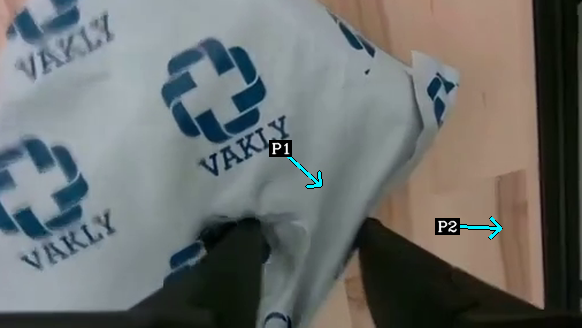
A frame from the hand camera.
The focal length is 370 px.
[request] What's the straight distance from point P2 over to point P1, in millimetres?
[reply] 97
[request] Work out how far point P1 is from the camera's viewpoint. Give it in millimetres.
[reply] 96
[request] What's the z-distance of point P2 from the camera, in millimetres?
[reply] 152
